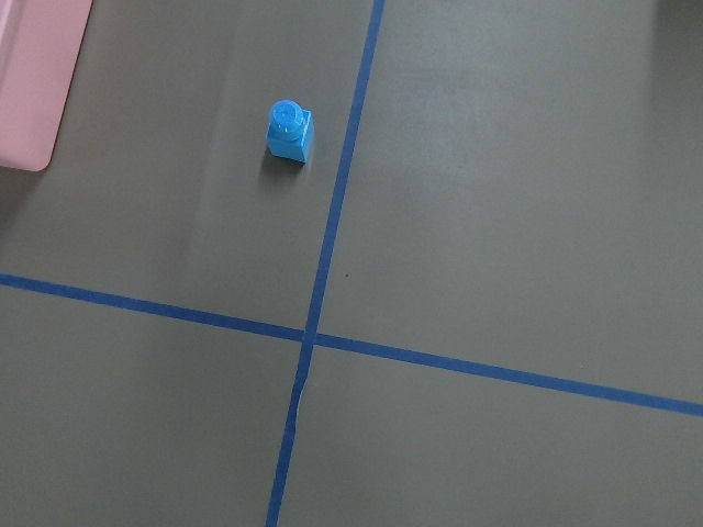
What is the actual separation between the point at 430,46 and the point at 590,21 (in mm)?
151

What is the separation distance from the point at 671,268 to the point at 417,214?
0.222m

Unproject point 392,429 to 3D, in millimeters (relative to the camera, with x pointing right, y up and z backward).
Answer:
(32, -137, -413)

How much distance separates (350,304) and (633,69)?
0.333m

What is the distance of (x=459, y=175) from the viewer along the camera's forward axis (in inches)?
17.49

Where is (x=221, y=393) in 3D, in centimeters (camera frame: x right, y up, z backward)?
(-10.8, -10.8, -41.6)

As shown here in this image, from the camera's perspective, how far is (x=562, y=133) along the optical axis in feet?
1.477

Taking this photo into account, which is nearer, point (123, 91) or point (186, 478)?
point (186, 478)

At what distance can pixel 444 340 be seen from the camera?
424mm

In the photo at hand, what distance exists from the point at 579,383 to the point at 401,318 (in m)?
0.156

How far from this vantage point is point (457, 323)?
0.426m

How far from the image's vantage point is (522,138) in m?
0.449

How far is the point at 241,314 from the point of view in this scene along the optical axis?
0.425 m

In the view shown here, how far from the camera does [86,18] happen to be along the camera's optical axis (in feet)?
1.494

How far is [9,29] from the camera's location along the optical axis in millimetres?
356

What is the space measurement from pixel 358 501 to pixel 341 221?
9.02 inches

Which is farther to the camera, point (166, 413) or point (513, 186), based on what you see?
point (513, 186)

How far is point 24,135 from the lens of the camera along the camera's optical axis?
0.397 metres

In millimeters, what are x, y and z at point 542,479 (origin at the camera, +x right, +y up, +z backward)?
(153, -175, -409)

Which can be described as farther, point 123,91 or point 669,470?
point 123,91

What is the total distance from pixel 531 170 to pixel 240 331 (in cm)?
28.7
